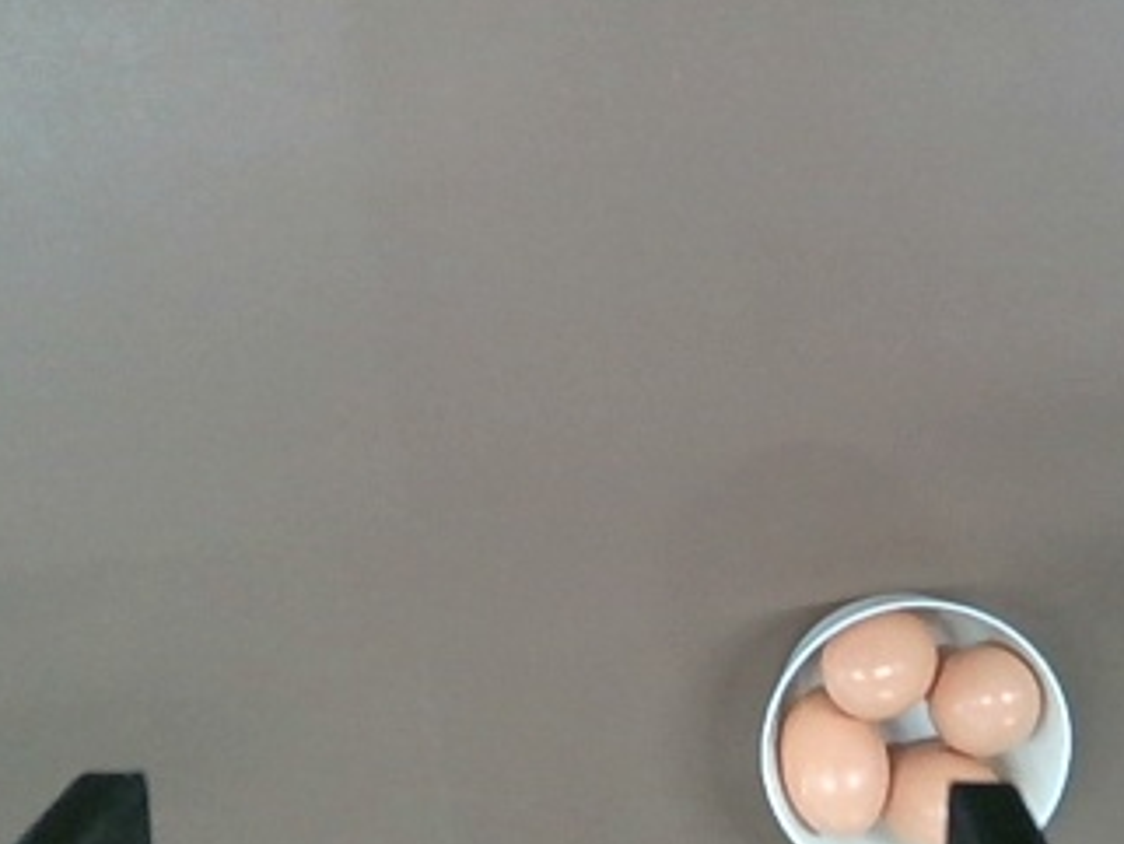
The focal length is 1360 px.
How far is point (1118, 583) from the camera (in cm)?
55.5
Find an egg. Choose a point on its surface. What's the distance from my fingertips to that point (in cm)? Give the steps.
Where the fingertips would meet: at (559, 810), depth ≈ 16.4 cm
Egg: at (831, 751), depth ≈ 51.4 cm
Forward = object depth - fingertip depth = 51.4 - 16.4 = 35.0 cm
Right of the fingertips ≈ 8.0 cm
Down from the fingertips ≈ 10.5 cm
Total distance = √(forward² + right² + down²) = √(35.0² + 8.0² + 10.5²) = 37.4 cm
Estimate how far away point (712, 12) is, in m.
0.528
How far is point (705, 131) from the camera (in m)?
0.533
